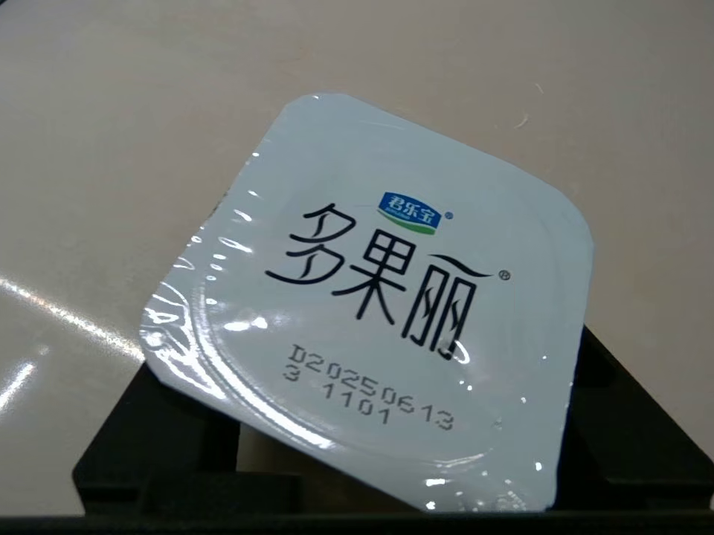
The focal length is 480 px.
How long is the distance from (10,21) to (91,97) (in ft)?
0.191

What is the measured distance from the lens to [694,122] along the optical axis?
21.0cm

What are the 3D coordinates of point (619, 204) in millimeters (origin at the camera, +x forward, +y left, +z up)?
(181, -95, 23)

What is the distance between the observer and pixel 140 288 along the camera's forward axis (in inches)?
5.48

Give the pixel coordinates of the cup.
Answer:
(368,313)

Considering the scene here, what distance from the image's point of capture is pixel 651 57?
230 millimetres

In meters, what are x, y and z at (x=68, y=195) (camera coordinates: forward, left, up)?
(0.151, 0.095, 0.024)

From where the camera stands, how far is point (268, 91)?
187 mm

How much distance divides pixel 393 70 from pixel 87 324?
0.497ft

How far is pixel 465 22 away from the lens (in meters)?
0.225

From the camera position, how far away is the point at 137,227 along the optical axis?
14.9cm

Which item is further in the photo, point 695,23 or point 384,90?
point 695,23

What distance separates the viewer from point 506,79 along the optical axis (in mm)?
209

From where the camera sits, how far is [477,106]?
198 millimetres

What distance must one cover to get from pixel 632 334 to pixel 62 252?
0.584ft

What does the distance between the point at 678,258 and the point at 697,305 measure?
0.018 metres

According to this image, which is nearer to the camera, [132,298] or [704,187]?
[132,298]

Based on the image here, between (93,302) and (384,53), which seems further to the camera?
(384,53)
